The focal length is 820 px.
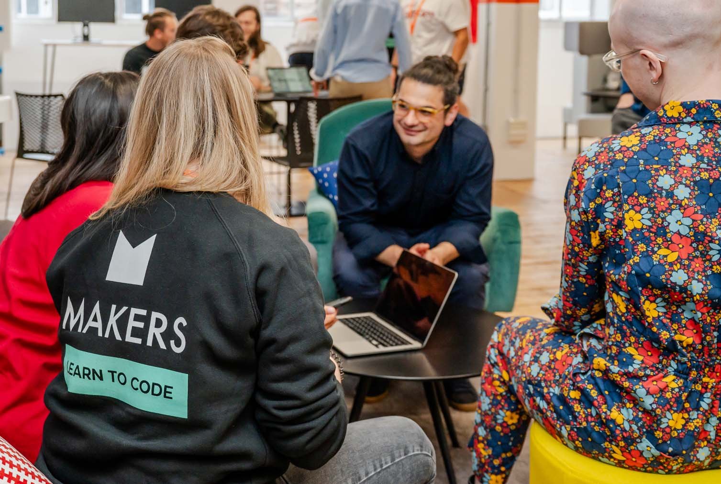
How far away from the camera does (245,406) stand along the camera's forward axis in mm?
1187

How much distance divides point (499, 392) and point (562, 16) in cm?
931

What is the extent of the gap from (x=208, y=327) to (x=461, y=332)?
126 cm

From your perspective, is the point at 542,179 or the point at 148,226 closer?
the point at 148,226

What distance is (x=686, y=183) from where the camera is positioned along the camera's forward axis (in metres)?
1.37

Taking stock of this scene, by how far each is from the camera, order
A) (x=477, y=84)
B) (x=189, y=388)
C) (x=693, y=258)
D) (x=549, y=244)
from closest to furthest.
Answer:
(x=189, y=388) < (x=693, y=258) < (x=549, y=244) < (x=477, y=84)

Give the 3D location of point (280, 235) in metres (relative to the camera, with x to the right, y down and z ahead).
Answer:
(-0.11, -0.01, 1.17)

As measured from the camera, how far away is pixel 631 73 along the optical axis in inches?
58.4

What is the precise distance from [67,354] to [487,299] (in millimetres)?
2068

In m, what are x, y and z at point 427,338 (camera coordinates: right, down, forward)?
(0.18, 0.26, 2.19)

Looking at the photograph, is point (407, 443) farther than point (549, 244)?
No

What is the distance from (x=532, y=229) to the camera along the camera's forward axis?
17.9 ft

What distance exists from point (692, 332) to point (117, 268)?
3.09ft

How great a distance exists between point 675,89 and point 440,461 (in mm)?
1329

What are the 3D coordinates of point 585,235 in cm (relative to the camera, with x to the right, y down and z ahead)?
(40, -1, 148)

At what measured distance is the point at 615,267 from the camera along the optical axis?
144 centimetres

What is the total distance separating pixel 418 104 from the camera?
2787 millimetres

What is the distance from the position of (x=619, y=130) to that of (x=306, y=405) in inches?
127

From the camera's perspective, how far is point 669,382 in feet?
4.67

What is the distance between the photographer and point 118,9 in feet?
29.3

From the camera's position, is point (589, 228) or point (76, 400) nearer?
point (76, 400)

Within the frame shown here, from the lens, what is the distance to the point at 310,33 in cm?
714

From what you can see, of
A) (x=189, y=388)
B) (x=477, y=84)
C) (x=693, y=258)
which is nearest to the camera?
(x=189, y=388)
